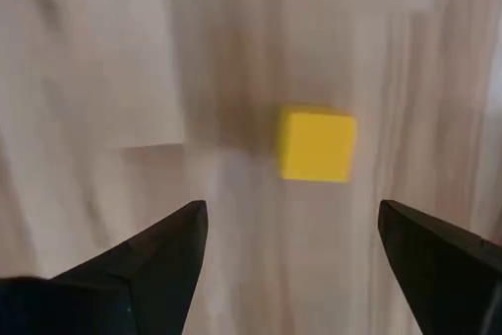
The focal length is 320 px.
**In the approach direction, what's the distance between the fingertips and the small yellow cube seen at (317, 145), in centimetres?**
3 cm

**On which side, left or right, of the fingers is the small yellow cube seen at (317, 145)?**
Right

